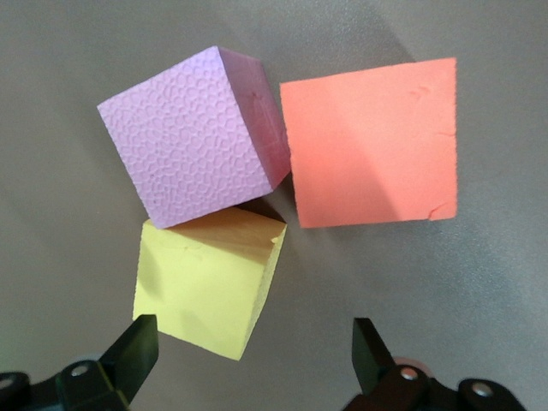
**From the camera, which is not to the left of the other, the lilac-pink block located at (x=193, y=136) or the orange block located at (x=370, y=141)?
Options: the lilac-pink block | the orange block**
the orange block

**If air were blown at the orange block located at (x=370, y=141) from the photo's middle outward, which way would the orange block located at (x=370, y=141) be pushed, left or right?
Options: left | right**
right

